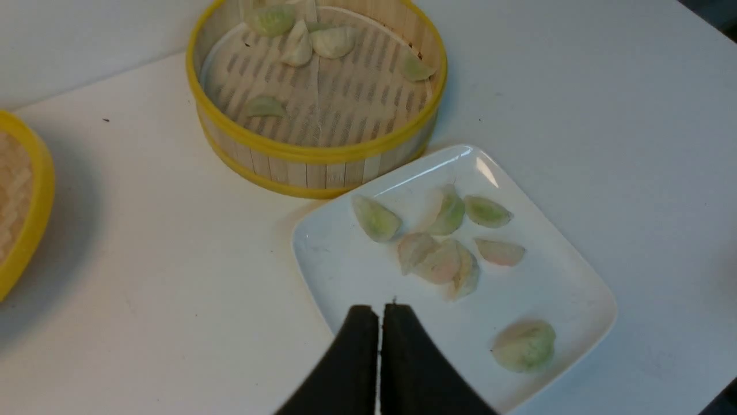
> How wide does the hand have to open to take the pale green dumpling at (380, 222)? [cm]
2.9 centimetres.
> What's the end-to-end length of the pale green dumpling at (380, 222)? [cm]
5.2 centimetres.
